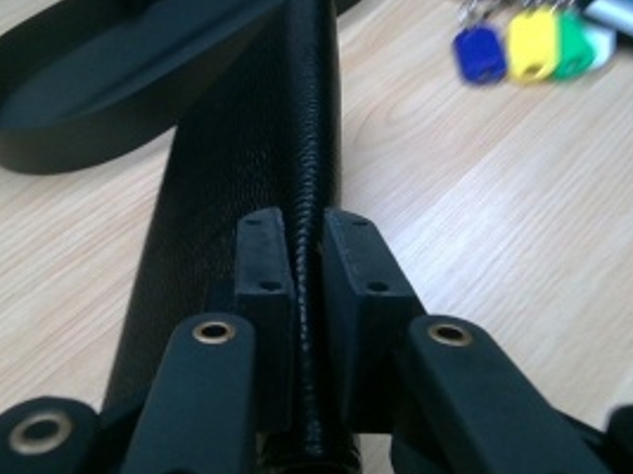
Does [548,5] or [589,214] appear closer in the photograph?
[589,214]

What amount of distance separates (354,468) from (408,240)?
11.9 cm

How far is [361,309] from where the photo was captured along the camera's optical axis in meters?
0.08

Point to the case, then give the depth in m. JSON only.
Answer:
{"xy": [271, 141], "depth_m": 0.170}

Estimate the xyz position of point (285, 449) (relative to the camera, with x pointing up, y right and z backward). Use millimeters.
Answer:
(-35, -5, -86)

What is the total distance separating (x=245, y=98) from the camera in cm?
19.9

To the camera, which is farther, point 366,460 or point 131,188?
point 131,188

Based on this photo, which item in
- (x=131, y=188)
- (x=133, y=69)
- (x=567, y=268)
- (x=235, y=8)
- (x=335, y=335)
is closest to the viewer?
(x=335, y=335)

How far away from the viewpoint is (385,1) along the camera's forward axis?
0.32m

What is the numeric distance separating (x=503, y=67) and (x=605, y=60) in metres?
0.04

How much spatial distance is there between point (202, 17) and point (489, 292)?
0.910ft

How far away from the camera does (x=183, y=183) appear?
0.624 feet

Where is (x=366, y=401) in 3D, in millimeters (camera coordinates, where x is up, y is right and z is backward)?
(-26, 7, -84)

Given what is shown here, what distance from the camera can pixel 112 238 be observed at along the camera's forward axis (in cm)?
21.9

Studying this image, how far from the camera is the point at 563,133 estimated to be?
0.22 m

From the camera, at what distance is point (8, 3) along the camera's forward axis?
17.11 inches

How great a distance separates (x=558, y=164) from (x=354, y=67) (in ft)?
0.39

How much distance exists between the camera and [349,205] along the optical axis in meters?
0.21
